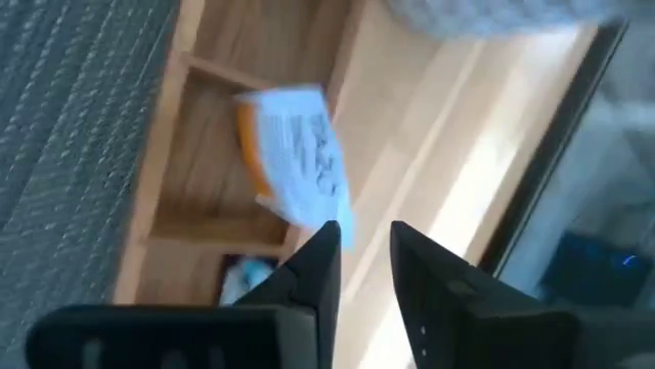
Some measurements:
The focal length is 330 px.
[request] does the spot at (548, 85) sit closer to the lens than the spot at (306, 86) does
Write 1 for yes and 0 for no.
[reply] 0
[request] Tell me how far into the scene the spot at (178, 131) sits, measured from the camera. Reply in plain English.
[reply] The camera is 0.175 m from the spot at (178, 131).
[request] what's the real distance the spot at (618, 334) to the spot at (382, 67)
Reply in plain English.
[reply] Around 0.223 m.
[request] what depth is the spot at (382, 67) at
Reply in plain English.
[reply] Roughly 0.235 m from the viewpoint.
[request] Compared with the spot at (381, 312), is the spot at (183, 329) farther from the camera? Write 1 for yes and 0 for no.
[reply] 0
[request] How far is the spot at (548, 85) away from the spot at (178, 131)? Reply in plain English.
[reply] About 0.357 m.
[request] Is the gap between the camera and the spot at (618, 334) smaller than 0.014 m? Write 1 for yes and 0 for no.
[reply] 0
